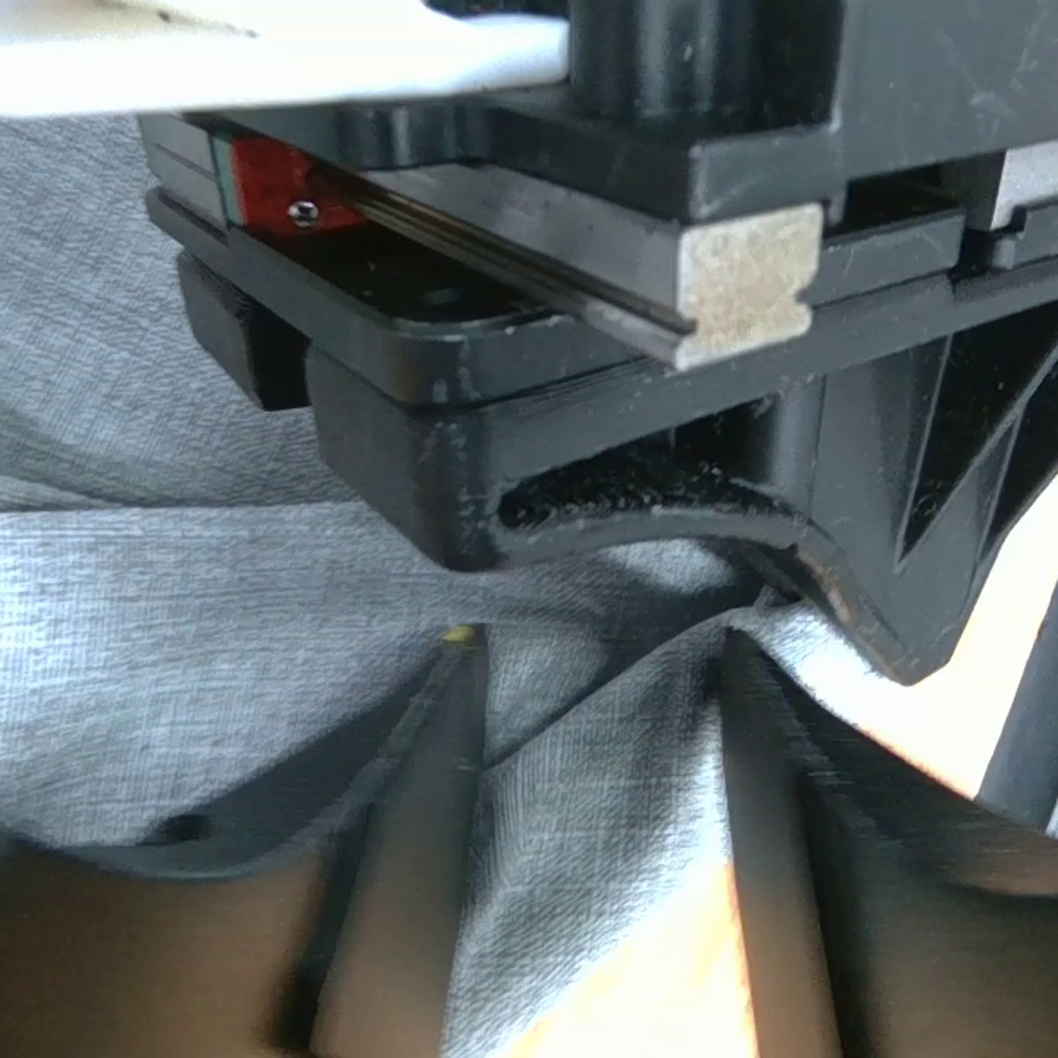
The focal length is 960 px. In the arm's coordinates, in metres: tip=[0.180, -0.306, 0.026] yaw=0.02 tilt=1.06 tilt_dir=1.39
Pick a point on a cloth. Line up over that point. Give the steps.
Cloth: at (60, 597)
Where the gripper would land: (573, 661)
Offset right in the picture ≈ -0.079 m
Offset up in the picture ≈ 0.008 m
Picture right, in the arm's axes = (cos(yaw), sin(yaw)) = (cos(0.02), sin(0.02)) = (1.000, 0.020)
Picture up, in the arm's axes = (-sin(yaw), cos(yaw)) = (-0.020, 1.000)
Move = offset right · picture right + offset up · picture up = -0.079 · (1.000, 0.020) + 0.008 · (-0.020, 1.000) = (-0.079, 0.006) m
Goal = tip + move = (0.180, -0.306) + (-0.079, 0.006) = (0.101, -0.300) m
Distance to move = √((-0.079)² + 0.006²) = 0.079 m
Lined up to begin with (within 0.02 m)? 0.079 ≥ 0.02, so no
